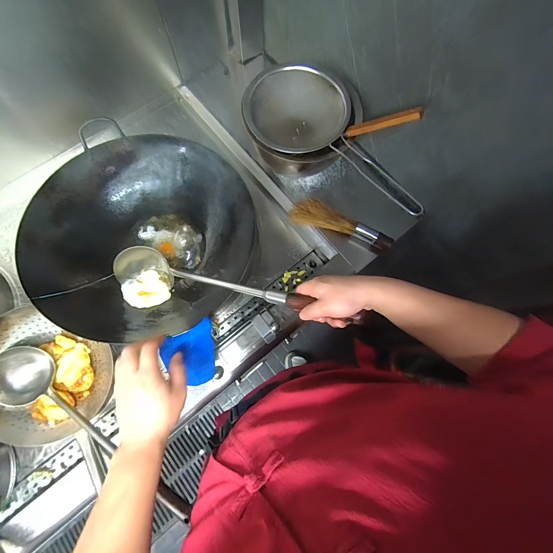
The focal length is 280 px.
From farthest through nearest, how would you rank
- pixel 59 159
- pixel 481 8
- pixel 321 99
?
pixel 59 159, pixel 321 99, pixel 481 8

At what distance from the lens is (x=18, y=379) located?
2.135 feet

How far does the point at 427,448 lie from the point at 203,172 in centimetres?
71.6

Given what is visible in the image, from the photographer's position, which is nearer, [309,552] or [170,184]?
[309,552]

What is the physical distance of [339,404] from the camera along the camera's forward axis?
1.021 feet

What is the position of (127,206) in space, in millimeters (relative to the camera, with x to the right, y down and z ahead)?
(-402, -188, 760)

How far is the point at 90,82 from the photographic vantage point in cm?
86.2

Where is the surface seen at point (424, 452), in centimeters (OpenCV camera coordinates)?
(11.1, 13.2, 21.2)

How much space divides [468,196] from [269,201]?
0.520m

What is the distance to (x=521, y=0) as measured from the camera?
0.423 m

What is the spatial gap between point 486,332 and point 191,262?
2.036ft

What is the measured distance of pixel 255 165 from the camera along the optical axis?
0.841 meters

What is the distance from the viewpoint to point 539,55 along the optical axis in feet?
1.565

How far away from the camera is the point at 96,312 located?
2.043 ft

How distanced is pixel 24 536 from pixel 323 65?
1319 millimetres

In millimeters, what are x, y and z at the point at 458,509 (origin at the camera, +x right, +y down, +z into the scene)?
(113, 145, 175)

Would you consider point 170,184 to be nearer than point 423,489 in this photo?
No

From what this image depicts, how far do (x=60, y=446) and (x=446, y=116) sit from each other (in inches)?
45.77

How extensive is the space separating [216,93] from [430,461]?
1032mm

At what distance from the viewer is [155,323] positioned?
0.624m

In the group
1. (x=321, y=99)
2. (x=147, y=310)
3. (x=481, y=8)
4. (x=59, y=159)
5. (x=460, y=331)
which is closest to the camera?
(x=460, y=331)

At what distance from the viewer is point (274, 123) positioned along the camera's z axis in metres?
0.788
